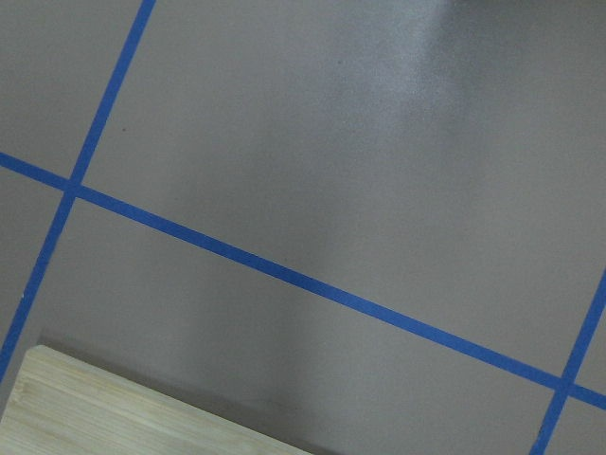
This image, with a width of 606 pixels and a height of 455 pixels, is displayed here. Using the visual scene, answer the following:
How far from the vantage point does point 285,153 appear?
1.104 ft

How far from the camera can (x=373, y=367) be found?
1.086 ft

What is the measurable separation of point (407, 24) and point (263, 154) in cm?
14.8

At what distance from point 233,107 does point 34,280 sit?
20.6cm

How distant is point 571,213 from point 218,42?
0.30 metres

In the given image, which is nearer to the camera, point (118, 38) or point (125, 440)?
point (125, 440)

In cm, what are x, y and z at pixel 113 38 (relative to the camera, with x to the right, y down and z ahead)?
(-15.0, -14.7, 34.3)

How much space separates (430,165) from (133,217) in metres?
0.23

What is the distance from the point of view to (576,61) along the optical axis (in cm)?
33.0

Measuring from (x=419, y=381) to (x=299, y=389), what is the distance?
0.298 feet

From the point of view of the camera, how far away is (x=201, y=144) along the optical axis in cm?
33.9

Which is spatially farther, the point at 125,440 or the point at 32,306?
the point at 32,306

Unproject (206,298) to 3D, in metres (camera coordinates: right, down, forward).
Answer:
(-0.075, 0.055, 0.336)

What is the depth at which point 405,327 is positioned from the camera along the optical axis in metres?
0.33

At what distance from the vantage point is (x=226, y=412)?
0.33 m

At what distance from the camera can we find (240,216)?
0.34 metres

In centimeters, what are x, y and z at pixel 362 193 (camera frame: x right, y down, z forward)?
(4.4, -2.5, 33.4)

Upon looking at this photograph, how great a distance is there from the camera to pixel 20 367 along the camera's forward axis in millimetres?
324

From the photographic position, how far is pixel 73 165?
1.123ft

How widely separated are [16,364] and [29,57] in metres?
0.24
